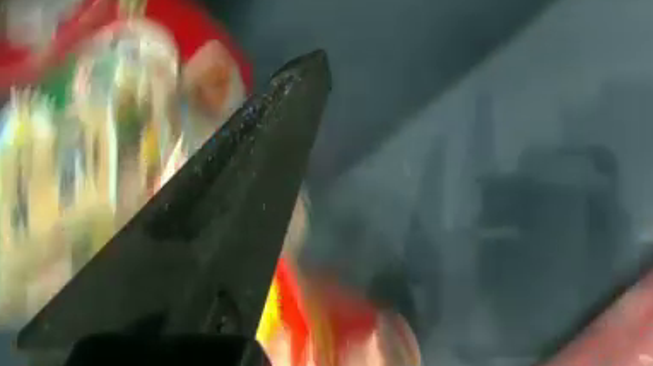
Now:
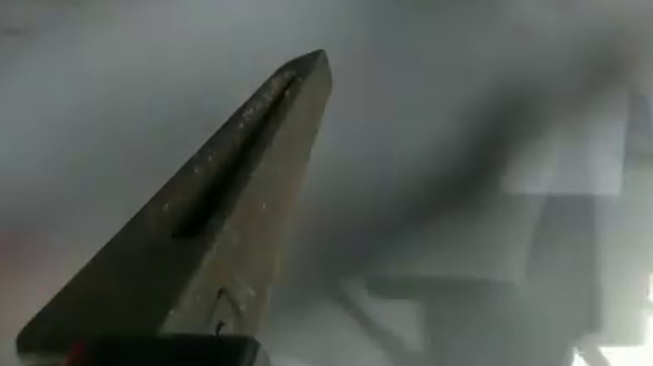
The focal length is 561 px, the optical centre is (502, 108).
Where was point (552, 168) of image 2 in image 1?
out of view
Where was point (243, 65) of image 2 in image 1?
out of view
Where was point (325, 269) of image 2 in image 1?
[495, 40]
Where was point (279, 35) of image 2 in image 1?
out of view
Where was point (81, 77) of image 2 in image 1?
out of view
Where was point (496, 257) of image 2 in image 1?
[605, 13]
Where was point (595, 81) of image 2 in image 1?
out of view
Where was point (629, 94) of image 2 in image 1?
out of view
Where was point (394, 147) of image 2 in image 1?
out of view
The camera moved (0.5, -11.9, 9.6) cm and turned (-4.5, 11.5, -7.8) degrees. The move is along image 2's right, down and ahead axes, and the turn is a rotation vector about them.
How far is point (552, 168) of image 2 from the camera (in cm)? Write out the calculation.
Match in image 1: out of view, so can't triangulate
Depth by eye ~ 20.3 cm
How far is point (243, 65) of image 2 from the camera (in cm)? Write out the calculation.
Match in image 1: out of view, so can't triangulate
Depth by eye ~ 21.9 cm
